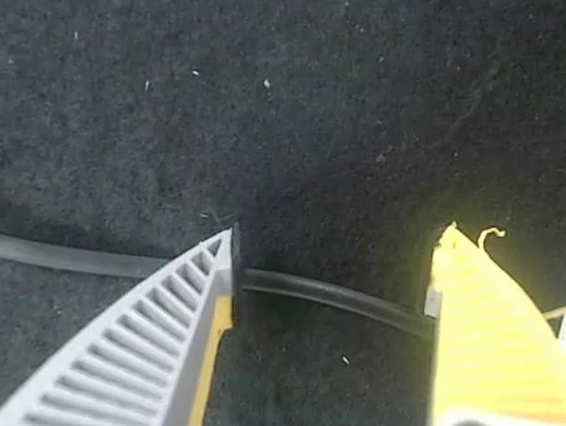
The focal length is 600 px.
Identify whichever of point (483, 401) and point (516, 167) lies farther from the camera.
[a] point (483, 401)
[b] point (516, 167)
[b] point (516, 167)

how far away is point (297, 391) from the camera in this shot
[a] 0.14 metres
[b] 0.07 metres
[a] 0.14 metres

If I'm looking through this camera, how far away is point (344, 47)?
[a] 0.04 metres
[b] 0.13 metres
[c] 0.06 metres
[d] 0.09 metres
[b] 0.13 metres

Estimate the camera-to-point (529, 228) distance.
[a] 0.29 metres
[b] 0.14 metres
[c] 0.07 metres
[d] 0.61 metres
[b] 0.14 metres

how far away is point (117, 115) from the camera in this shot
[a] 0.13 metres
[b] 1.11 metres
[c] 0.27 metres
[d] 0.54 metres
[a] 0.13 metres

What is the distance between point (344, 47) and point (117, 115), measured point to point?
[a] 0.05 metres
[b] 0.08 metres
[a] 0.05 metres

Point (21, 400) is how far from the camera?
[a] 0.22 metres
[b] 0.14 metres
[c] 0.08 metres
[c] 0.08 metres

